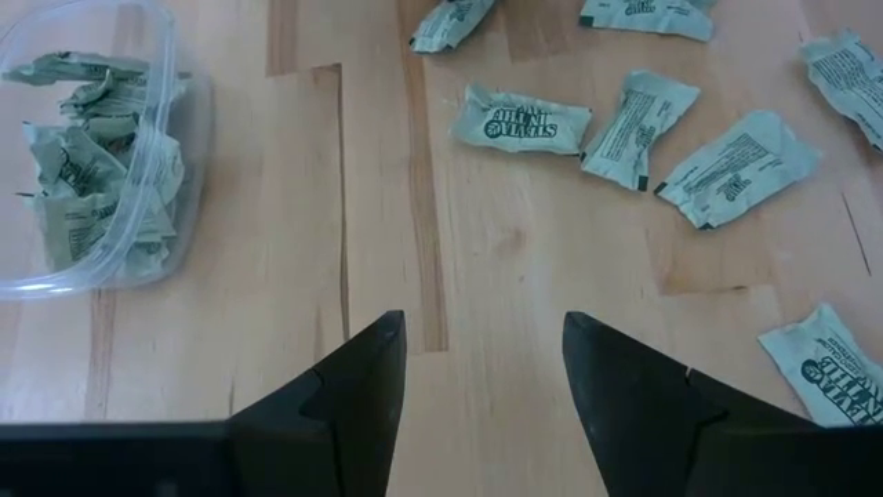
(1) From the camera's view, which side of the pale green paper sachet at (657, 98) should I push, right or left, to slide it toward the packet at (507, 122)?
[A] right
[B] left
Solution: A
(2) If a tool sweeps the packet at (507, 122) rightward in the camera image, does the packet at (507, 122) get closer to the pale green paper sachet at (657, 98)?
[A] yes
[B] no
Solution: A
